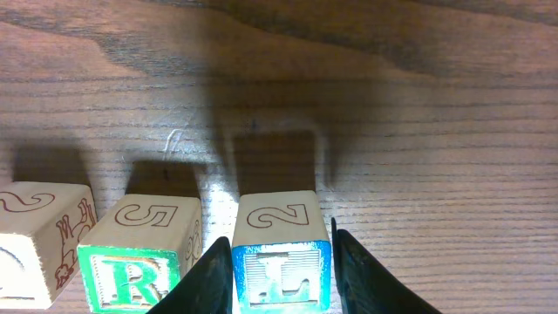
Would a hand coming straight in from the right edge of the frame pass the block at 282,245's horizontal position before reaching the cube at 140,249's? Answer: Yes
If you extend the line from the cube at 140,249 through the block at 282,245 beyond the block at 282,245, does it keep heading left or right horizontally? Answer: Right
